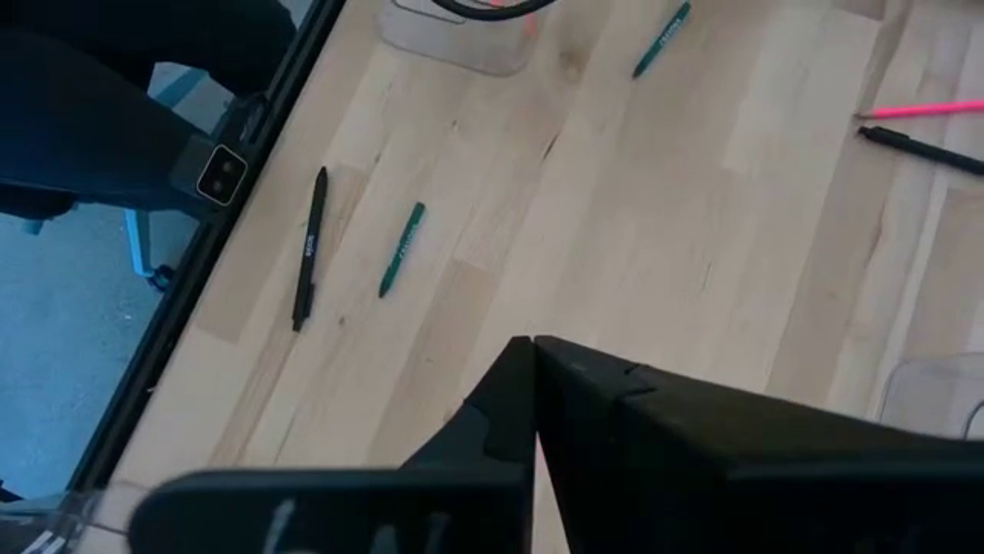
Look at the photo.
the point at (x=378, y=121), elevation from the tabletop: 0.0 inches.
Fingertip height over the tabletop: 12.5 inches.
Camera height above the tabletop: 16.8 inches.
